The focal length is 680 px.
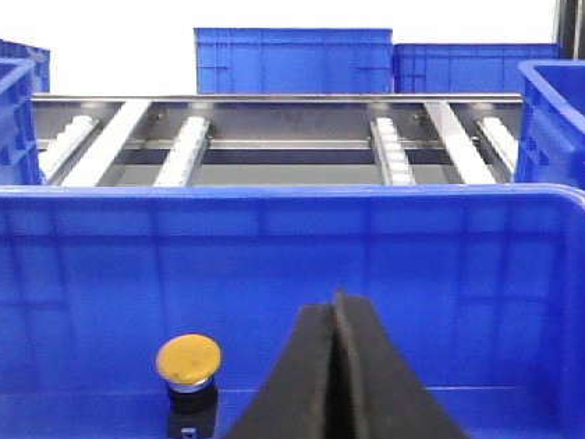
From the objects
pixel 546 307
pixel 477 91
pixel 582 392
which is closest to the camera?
pixel 582 392

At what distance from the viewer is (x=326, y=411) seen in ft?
0.278

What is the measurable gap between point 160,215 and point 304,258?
98 mm

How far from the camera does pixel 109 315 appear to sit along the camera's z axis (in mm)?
483

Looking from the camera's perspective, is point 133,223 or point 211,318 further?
point 211,318

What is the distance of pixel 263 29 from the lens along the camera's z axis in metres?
1.448

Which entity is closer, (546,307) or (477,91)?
(546,307)

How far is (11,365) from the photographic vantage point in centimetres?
50.3

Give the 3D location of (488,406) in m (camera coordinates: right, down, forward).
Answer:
(0.139, 0.132, 0.496)

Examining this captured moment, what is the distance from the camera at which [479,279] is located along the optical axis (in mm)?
468

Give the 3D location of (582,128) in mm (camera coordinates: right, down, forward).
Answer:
(240, -75, 556)

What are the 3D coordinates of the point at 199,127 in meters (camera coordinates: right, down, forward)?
(-0.149, -0.148, 1.105)

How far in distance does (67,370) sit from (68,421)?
0.113 feet

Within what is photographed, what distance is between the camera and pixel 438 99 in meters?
1.131

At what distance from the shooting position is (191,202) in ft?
1.449

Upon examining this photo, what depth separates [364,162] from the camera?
112.9 cm

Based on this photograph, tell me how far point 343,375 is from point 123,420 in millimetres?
437

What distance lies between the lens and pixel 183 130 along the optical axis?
3.615 ft

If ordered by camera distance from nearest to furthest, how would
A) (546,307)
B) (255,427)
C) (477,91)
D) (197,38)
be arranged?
(255,427) → (546,307) → (197,38) → (477,91)

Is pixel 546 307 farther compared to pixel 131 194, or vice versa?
pixel 546 307

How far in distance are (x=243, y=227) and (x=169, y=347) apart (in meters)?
0.086

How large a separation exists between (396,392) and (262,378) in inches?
17.09

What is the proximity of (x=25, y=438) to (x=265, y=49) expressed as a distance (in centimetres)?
110.9
